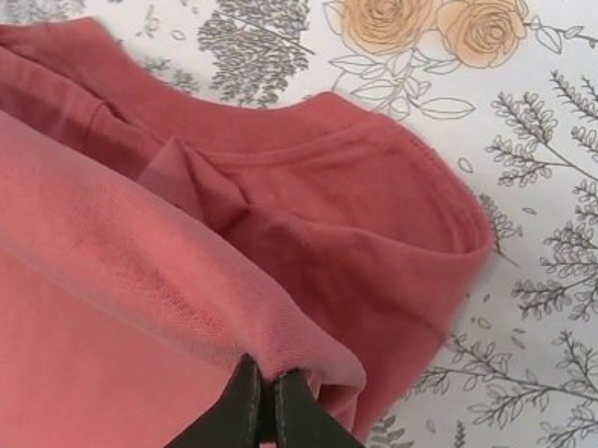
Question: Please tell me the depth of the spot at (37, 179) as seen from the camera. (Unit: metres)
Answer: 0.19 metres.

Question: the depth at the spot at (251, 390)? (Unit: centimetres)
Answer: 11 centimetres.

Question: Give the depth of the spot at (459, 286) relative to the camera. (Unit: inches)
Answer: 9 inches.

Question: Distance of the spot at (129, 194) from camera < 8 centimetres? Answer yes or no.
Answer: No.

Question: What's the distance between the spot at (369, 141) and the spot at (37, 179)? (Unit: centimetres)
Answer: 13 centimetres.

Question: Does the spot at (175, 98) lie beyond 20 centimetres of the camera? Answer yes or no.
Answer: Yes.

